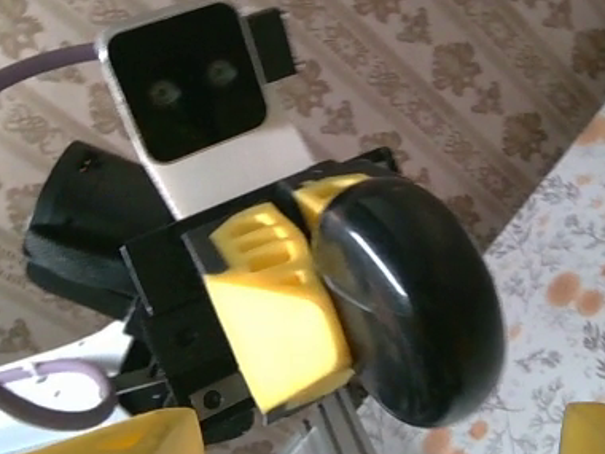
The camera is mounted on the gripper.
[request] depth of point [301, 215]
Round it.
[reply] 18 cm.
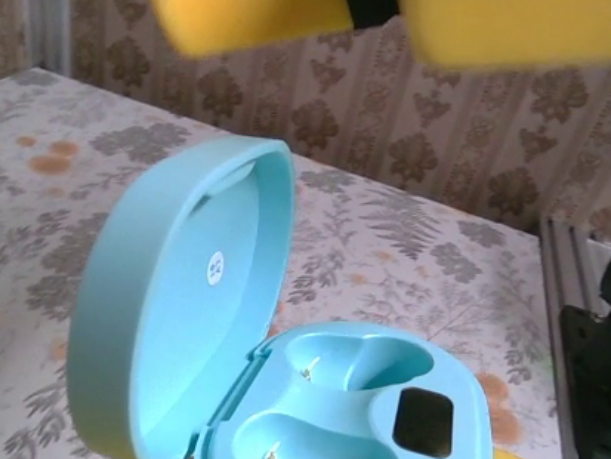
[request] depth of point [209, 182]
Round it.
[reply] 7 cm.
